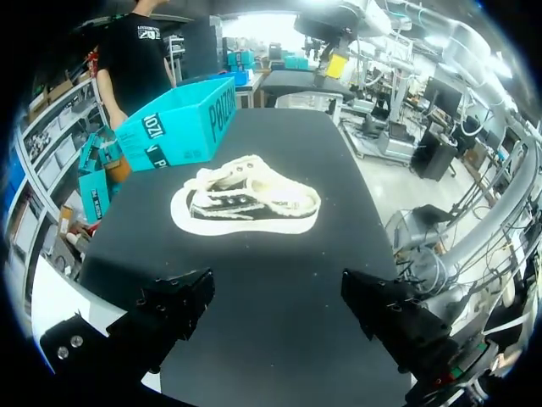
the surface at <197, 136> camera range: 315 millimetres.
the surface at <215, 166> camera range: 348 millimetres.
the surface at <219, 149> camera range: 389 millimetres.
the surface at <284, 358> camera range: 138 millimetres.
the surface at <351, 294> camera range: 88 millimetres.
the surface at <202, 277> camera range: 89 millimetres.
